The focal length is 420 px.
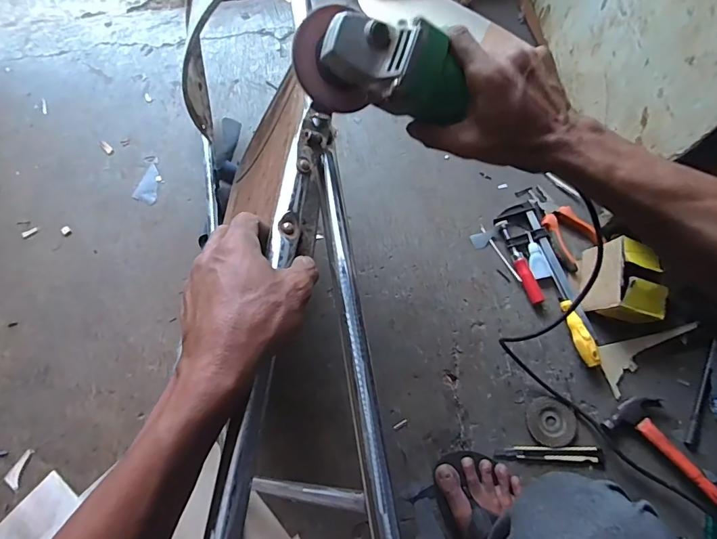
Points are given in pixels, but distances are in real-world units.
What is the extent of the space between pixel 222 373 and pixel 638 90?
25.47 inches

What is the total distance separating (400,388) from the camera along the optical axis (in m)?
0.66

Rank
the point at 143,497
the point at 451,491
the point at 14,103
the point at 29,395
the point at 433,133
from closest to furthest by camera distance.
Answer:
the point at 143,497 < the point at 433,133 < the point at 451,491 < the point at 29,395 < the point at 14,103

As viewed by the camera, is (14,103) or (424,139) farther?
(14,103)

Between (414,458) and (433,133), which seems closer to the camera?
(433,133)

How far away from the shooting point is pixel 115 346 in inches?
26.99

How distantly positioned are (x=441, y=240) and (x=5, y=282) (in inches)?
29.95

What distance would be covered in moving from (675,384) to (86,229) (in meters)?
1.03

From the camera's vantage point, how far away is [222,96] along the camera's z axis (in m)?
0.84

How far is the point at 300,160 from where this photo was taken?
35.1 cm

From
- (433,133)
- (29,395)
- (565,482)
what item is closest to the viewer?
(565,482)

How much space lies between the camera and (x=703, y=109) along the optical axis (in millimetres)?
478

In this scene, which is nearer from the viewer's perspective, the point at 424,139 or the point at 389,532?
the point at 389,532

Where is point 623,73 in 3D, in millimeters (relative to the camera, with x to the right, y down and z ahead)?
(381, -282, 600)

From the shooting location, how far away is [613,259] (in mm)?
654

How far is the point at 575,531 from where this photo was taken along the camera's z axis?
0.810 ft

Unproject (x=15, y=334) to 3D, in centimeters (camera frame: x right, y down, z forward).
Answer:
(-57.2, 10.8, 69.6)

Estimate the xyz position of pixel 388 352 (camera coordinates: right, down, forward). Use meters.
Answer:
(0.049, 0.135, 0.678)

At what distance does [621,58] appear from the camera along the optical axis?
600mm

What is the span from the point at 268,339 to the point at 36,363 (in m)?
0.64

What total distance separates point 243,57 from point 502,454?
88.9 cm

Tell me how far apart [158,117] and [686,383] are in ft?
3.45

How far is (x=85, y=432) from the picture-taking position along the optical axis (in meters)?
0.64
